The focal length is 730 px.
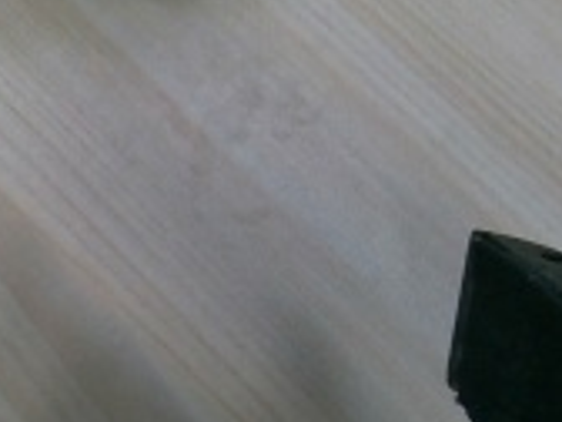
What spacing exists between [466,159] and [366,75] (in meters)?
0.025

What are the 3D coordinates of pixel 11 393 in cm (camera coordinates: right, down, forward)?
(-4.6, 3.1, 11.8)

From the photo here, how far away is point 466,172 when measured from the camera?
0.147 meters

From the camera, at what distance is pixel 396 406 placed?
0.134 metres

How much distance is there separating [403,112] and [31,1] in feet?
0.246

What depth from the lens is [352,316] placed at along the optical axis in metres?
0.135

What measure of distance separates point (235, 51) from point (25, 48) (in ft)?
0.134

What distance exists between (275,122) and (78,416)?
0.213 ft

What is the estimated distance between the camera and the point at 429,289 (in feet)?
0.459

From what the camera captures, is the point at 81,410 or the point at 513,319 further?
the point at 81,410

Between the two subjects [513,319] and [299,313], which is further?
[299,313]

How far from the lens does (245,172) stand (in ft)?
0.450

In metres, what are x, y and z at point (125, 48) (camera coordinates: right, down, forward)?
(-0.030, -0.031, 0.138)

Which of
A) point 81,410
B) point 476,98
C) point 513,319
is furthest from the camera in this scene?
point 476,98

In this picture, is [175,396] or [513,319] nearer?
[513,319]

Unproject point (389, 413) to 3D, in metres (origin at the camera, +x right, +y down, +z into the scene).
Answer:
(0.018, 0.035, 0.133)

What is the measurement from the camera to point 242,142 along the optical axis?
0.454ft

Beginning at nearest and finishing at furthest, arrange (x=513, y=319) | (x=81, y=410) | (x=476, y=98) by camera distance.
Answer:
1. (x=513, y=319)
2. (x=81, y=410)
3. (x=476, y=98)

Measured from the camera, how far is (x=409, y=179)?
0.473 ft

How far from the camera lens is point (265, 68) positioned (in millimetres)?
143

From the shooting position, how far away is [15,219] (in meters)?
0.125

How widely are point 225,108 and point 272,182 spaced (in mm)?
17

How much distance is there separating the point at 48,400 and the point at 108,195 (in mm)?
38
